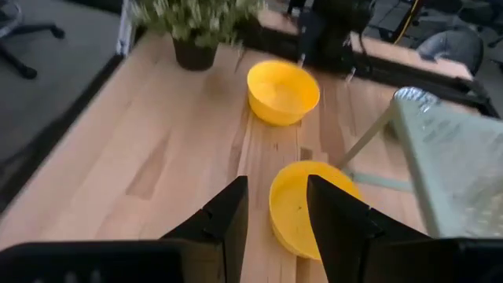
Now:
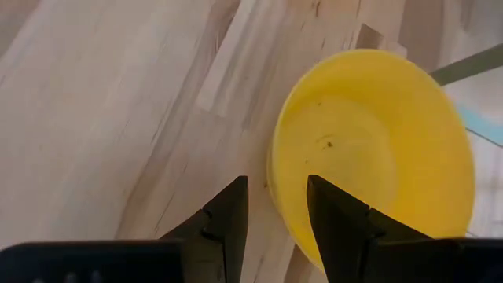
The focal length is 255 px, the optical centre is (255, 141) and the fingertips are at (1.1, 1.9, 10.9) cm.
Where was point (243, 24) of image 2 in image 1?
[244, 159]
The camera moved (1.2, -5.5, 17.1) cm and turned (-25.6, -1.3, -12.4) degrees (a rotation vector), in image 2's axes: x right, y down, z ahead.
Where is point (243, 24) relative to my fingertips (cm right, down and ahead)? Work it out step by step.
In image 1: (244, 159)
Lens distortion: small, but the parallax is too slight for a reliable depth
Estimated depth ≈ 16.8 cm
Right of the camera = (x - centre x) × depth / focal length = (243 - 255) × 16.8 / 255 = -0.8 cm
Down from the camera = (y - centre y) × depth / focal length = (24 - 141) × 16.8 / 255 = -7.7 cm
Offset = (right, down, depth) - fingertips = (-0.8, -7.7, 16.8) - (1.1, 1.9, 10.9) = (-1.9, -9.6, 5.9) cm
Between the fingers? no
